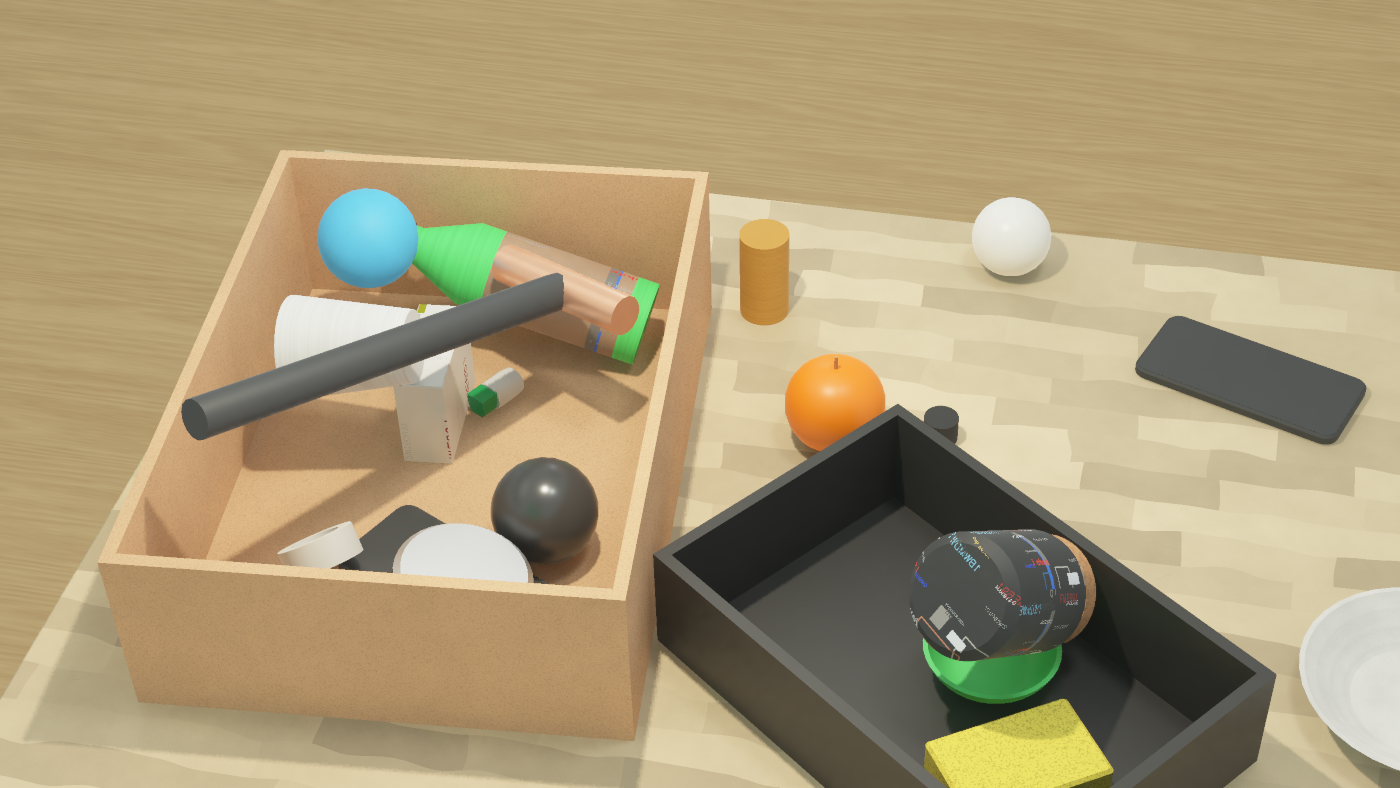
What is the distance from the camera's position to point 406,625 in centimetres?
124.7

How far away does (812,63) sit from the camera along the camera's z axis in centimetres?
314.4

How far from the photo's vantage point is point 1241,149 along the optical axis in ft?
9.729

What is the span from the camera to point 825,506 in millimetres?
1385

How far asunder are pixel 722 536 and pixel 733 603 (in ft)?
0.201

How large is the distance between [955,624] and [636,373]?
38.0 centimetres

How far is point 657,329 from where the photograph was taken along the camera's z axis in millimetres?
1566

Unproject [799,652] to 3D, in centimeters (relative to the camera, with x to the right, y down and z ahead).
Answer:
(6.0, 15.6, 133.6)

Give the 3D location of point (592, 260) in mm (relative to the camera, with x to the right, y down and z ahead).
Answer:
(-76, -94, 1561)

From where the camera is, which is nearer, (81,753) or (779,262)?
(81,753)

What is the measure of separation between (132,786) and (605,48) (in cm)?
205.2

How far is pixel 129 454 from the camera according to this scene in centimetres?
256.3

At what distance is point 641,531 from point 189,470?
11.84 inches

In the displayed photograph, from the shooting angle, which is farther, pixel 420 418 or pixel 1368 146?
pixel 1368 146

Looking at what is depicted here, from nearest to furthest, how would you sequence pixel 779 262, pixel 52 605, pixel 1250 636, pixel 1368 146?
pixel 1250 636 → pixel 779 262 → pixel 52 605 → pixel 1368 146

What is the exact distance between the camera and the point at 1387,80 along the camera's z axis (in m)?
3.080

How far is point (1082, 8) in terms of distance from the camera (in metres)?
3.237

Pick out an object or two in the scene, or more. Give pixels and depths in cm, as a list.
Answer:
- plug (495,391): 149.4 cm
